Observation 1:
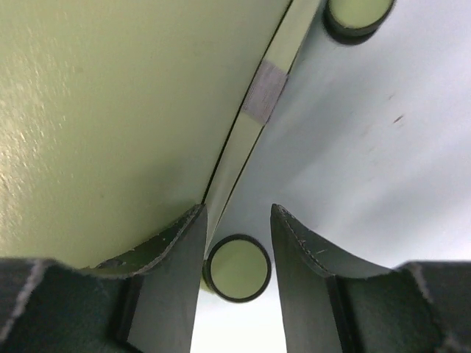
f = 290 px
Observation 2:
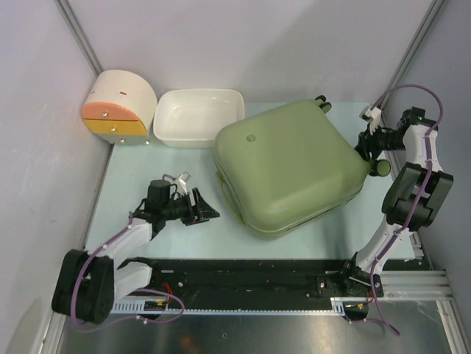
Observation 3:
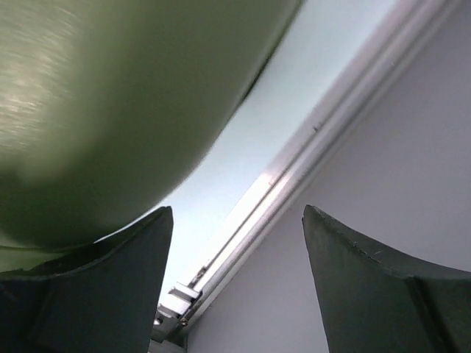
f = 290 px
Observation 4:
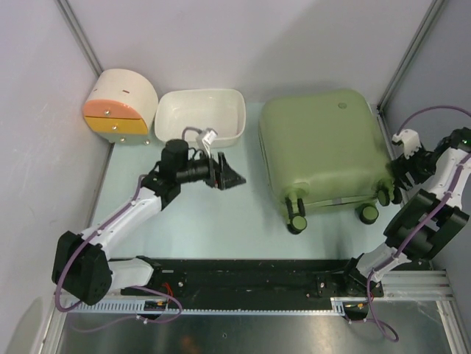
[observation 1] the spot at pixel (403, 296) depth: 3.6 centimetres
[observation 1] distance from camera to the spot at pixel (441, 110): 26.8 centimetres
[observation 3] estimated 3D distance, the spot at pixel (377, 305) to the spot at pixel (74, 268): 7.7 centimetres
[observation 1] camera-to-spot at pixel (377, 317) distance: 4.5 centimetres
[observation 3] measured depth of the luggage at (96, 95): 6.9 centimetres
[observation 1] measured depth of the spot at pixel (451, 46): 26.8 centimetres
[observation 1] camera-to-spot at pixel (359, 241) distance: 27.5 centimetres
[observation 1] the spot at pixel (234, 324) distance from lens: 27.9 centimetres
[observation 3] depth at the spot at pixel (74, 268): 7.3 centimetres
